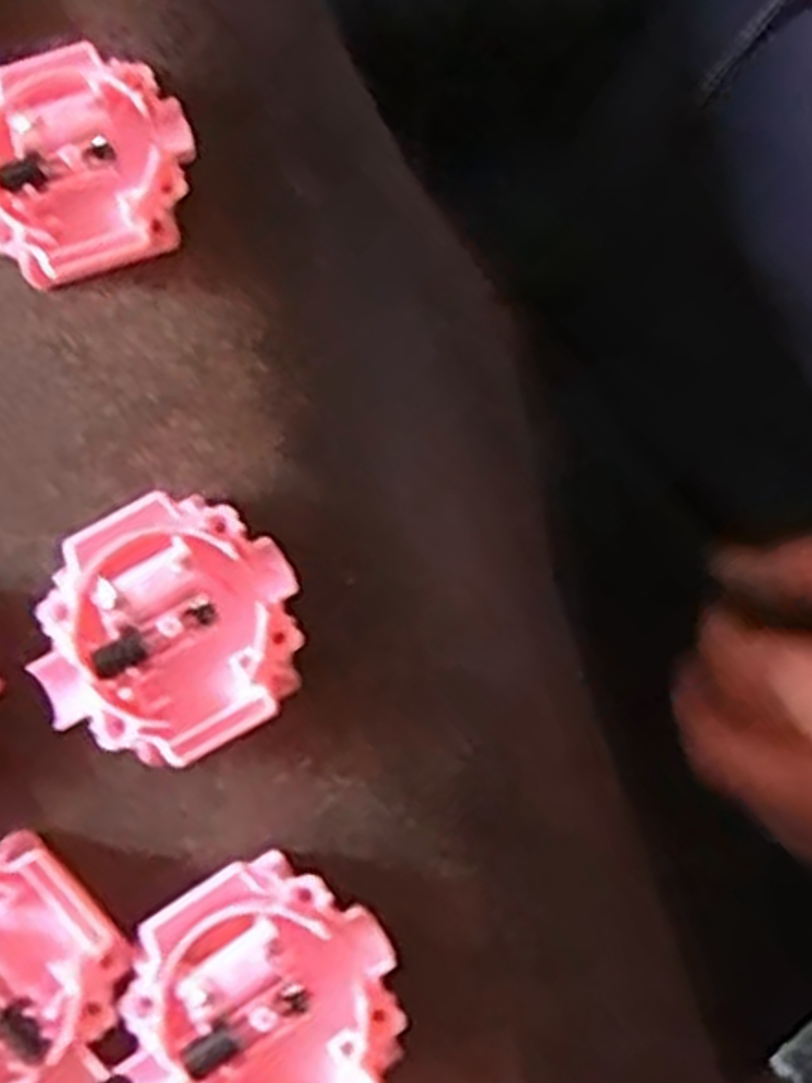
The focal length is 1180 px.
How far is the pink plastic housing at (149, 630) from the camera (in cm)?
25.0
